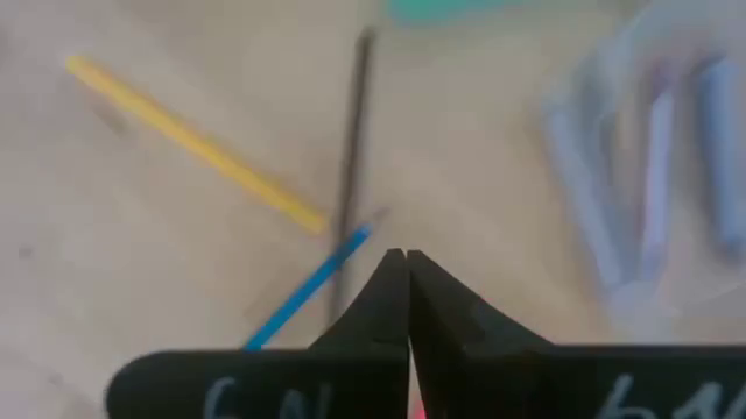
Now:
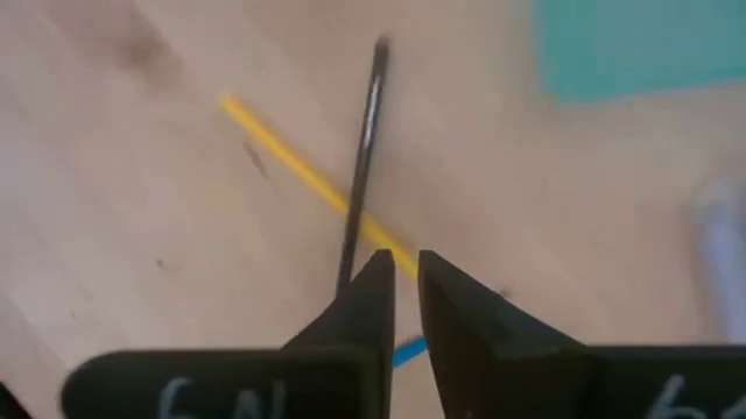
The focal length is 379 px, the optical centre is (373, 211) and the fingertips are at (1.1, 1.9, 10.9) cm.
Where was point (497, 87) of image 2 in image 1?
[344, 19]
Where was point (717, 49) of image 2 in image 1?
out of view
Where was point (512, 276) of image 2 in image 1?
[388, 196]
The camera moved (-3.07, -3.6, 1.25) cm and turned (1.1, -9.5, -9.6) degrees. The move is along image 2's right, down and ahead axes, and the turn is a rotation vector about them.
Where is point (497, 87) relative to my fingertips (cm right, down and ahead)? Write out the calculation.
Match in image 1: (344, 19)
Lens distortion: small
Corrected for the turn = (344, 19) rotated by (-1.1, 9.5, 9.6) degrees = (439, 30)
Shift in x = 439 - 497 = -58 px
Pixels from centre = 439 - 373 = 66 px
Depth = (focal length * move right - pixels from centre * move ahead) / shift = (379 * (-3.07) - 66 * 1.25) / (-58) = (-1163.53 - 82.5) / (-58) = -1246.03 / (-58) = 21.5 cm
Right of the camera = (x - centre x) * depth / focal length = (497 - 373) * 21.5 / 379 = 7.0 cm
Down from the camera = (y - centre y) * depth / focal length = (87 - 211) * 21.5 / 379 = -7.0 cm
Offset = (right, down, depth) - fingertips = (7.0, -7.0, 21.5) - (1.1, 1.9, 10.9) = (5.9, -8.9, 10.6) cm
Between the fingers? no
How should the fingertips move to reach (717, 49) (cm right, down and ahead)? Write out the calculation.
Match in image 1: out of view, so can't triangulate
Depth by eye ~ 19.7 cm
Right of the camera ~ 18.1 cm
Down from the camera ~ -8.5 cm
Offset = (right, down, depth) - fingertips = (18.1, -8.5, 19.7) - (1.1, 1.9, 10.9) = (17.0, -10.4, 8.8) cm
Between the fingers? no
